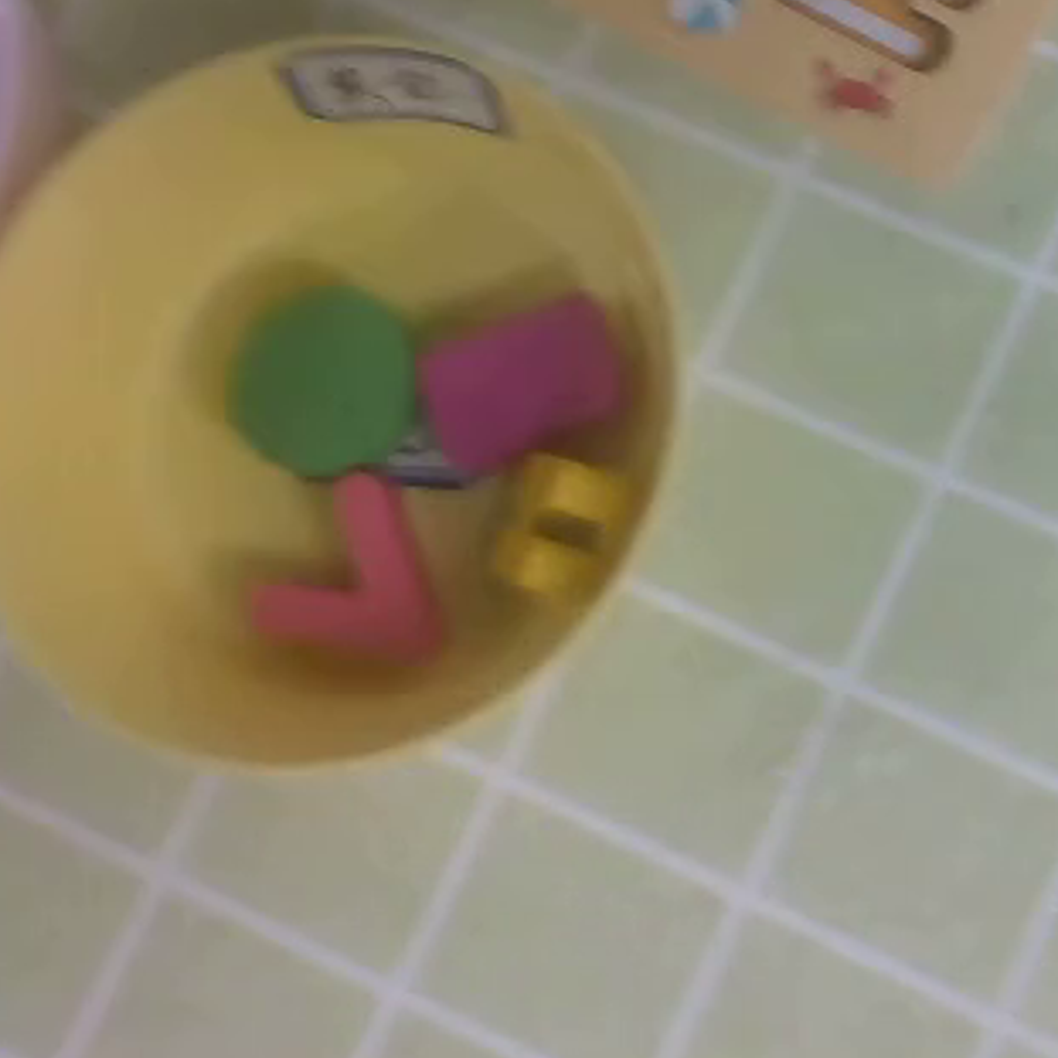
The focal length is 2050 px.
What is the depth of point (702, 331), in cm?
38.3
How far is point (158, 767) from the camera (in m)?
0.380
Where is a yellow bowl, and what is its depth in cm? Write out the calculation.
Location: (59, 457)
Opposite edges: (146, 738), (482, 66)
Size in pixels = √((482 − 146)² + (738 − 66)²) = 751 px
True size ≈ 12.5 cm
Distance = focal length × true size ÷ size in pixels = 2050 × 12.5 ÷ 751 = 34.1 cm
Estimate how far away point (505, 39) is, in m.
0.396
